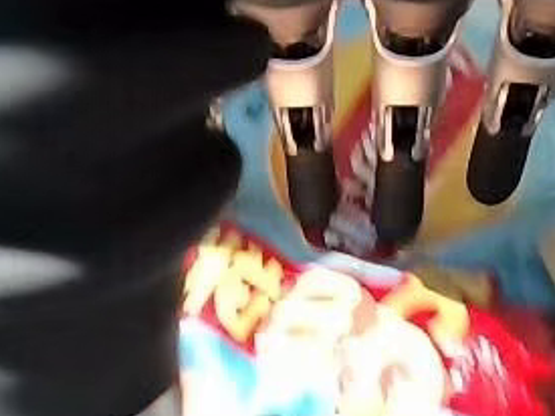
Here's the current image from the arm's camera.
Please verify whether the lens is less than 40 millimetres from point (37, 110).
no
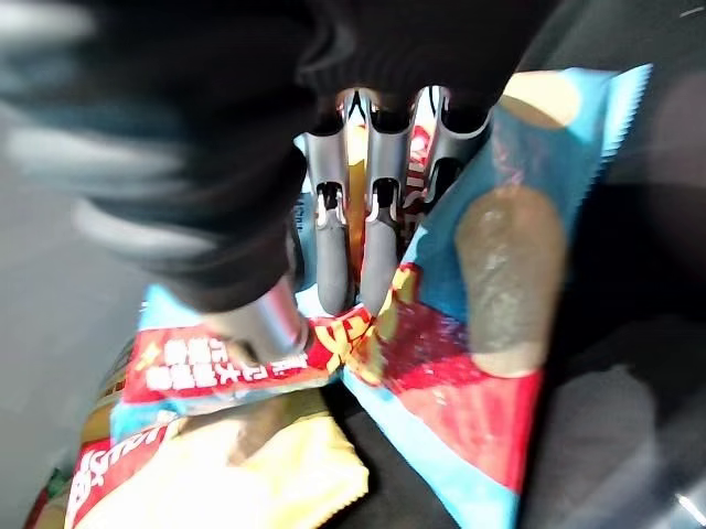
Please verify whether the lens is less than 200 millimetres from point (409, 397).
yes
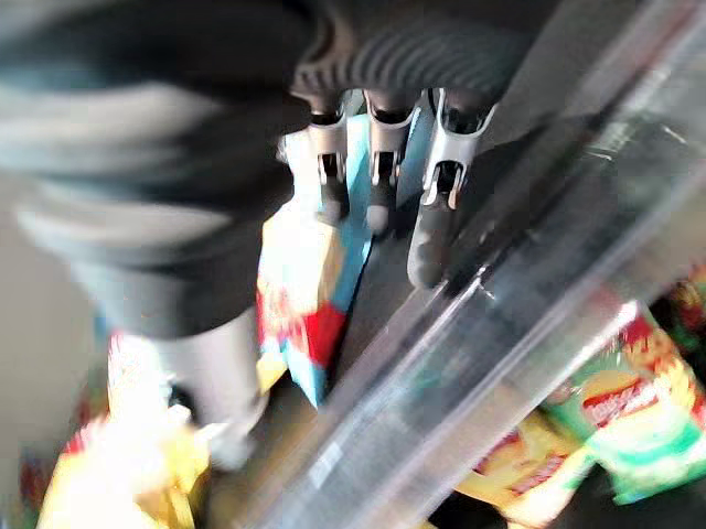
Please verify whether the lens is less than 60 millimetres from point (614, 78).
no
